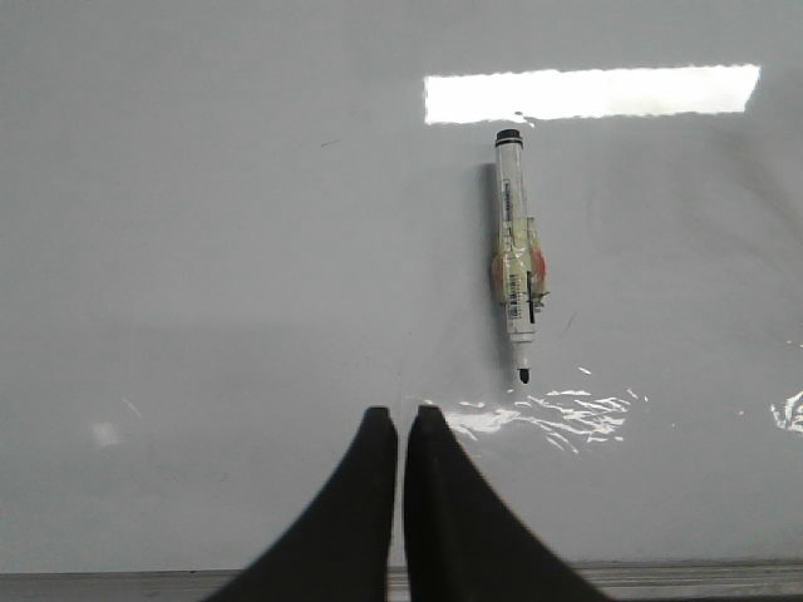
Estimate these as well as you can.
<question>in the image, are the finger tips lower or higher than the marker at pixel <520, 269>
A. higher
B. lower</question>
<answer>B.</answer>
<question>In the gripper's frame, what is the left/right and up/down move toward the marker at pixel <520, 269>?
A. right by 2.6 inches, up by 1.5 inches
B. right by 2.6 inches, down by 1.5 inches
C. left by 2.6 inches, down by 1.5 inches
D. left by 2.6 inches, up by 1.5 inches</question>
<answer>B.</answer>
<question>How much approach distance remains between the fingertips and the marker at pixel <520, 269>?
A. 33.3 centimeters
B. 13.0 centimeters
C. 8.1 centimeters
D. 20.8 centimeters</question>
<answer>D.</answer>
